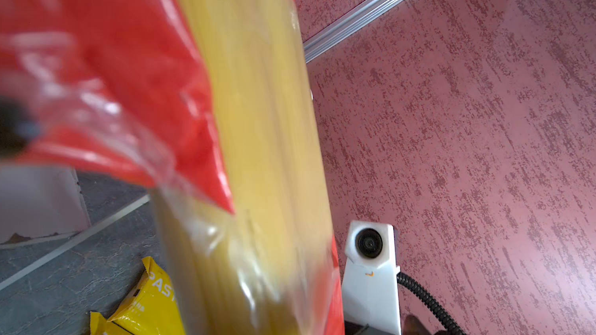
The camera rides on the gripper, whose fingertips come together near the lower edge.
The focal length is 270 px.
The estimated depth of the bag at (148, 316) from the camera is 35.8cm.
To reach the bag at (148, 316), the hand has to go left.
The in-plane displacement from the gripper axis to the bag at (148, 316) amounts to 22.5cm left and 22.8cm down.
